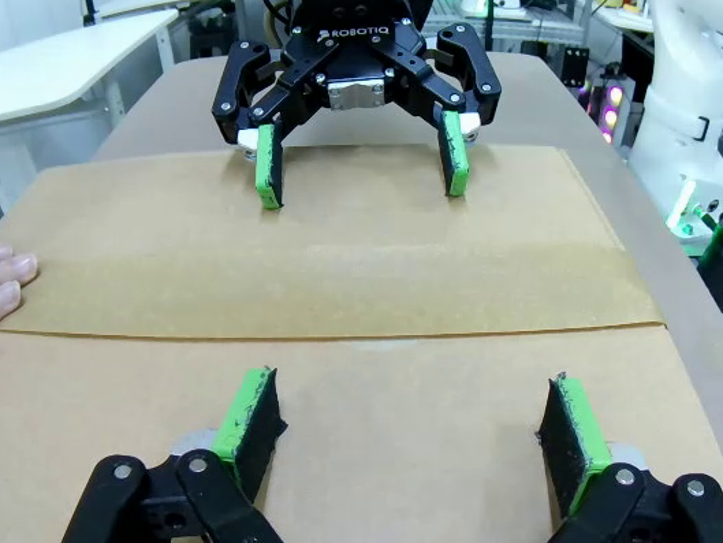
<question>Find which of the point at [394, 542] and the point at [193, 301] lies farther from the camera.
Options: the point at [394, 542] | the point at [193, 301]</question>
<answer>the point at [193, 301]</answer>
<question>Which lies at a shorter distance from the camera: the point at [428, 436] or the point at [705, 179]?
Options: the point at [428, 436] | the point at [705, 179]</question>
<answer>the point at [428, 436]</answer>
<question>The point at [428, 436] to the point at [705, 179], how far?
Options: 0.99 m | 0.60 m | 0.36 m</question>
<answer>0.60 m</answer>
